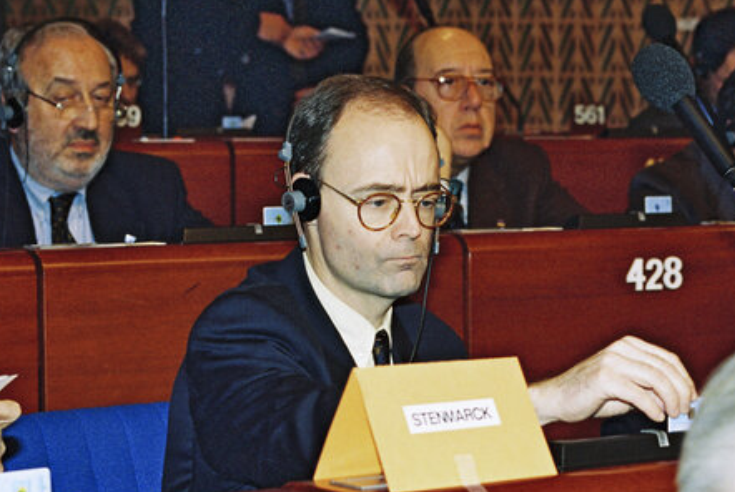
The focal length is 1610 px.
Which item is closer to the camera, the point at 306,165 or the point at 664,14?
the point at 306,165

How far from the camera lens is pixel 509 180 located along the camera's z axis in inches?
190

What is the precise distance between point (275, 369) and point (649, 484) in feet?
2.39

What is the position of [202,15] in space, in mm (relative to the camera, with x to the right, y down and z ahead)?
(-614, -855, 6049)

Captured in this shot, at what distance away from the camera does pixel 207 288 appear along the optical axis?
3.07 metres

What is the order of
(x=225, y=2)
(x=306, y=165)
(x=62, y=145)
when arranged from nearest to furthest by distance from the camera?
(x=306, y=165) → (x=62, y=145) → (x=225, y=2)

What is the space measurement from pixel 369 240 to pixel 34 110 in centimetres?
210

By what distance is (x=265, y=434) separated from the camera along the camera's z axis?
209 centimetres

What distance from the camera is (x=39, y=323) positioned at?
291 cm

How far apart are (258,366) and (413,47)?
292cm

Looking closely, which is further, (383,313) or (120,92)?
(120,92)

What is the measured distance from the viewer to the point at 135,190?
4.35 meters

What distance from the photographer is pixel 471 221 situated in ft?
15.8

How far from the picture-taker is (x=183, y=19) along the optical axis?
6038 millimetres

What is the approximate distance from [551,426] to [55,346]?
904 mm

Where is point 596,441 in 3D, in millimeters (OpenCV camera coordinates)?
(241, 205, 1683)

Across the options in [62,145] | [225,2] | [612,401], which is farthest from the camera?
[225,2]

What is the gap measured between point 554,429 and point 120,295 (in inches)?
32.8

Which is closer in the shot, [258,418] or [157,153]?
[258,418]

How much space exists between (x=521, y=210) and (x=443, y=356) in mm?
2346

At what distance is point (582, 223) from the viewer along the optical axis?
3505mm

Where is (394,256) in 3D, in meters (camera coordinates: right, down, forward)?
(0.04, 0.02, 2.32)

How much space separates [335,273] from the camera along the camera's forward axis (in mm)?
2364
